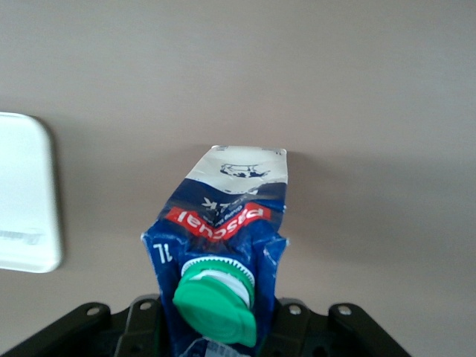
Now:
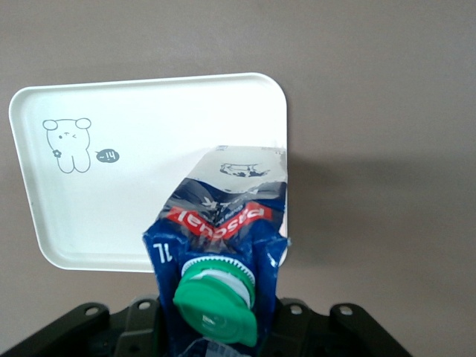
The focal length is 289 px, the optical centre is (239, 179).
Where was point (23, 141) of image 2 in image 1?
out of view
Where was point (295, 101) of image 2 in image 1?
[59, 140]
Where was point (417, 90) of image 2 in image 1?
[149, 144]
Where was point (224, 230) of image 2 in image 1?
moved
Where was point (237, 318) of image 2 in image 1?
moved
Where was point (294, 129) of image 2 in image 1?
[61, 163]
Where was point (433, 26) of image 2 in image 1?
[155, 97]
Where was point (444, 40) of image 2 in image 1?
[164, 109]
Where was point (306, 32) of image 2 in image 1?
[63, 87]
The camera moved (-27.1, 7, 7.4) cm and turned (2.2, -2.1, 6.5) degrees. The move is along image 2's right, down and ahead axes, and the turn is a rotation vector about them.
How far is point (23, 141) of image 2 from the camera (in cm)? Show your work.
Same point in image 1: out of view, so can't triangulate
Depth ≈ 33.2 cm
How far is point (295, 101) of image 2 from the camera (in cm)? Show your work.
Same point in image 1: (59, 140)
Lens distortion: small
With the camera's turn undone = (59, 140) rotated by (-2.2, 2.1, -6.5) degrees = (71, 171)
Parallax in x = 71 - 295 = -224 px
Pixels from centre = 71 - 239 = -168 px
Depth = (focal length · move right - pixels from centre · move ahead) / parallax = (289 · (-27.1) - (-168) · 7.4) / (-224) = (-7831.9 - (-1243.2)) / (-224) = -6588.7 / (-224) = 29.4 cm
